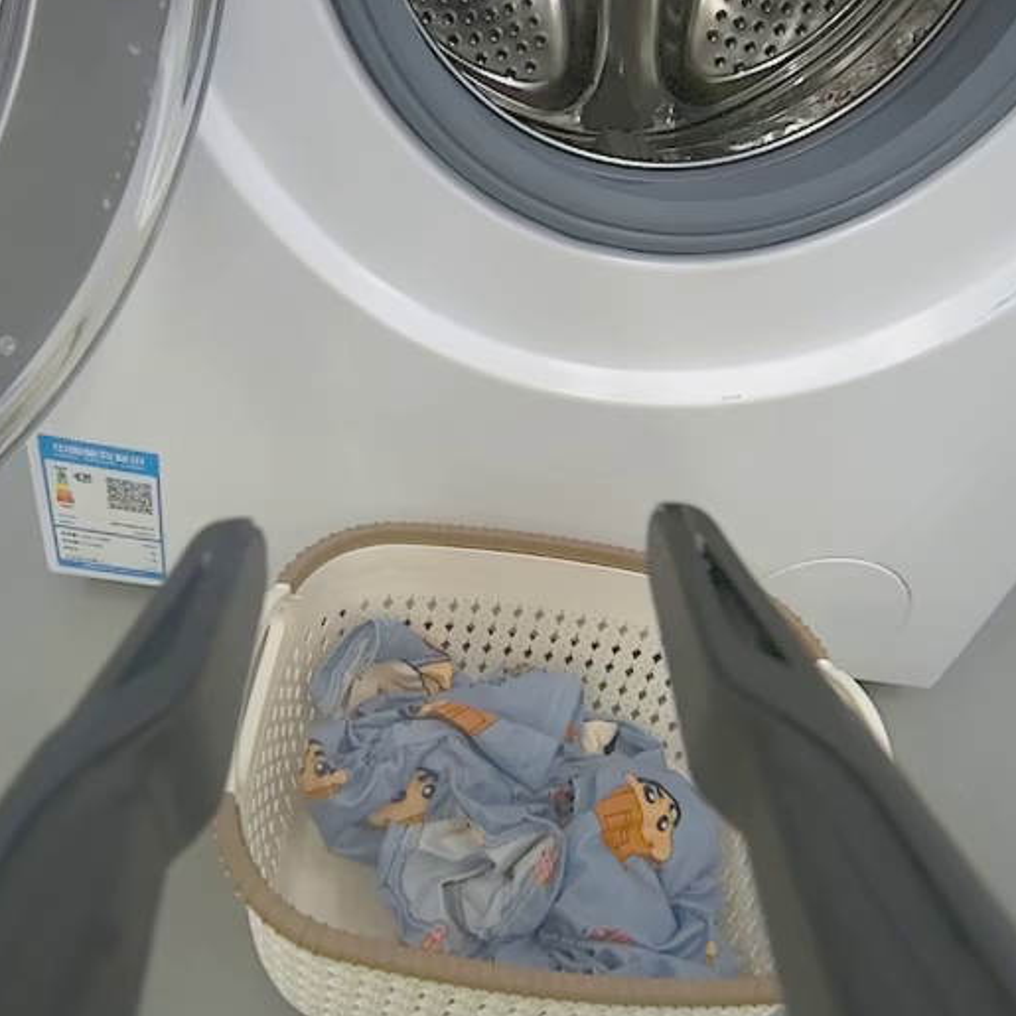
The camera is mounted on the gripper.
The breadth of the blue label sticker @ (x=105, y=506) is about 6.8 cm.
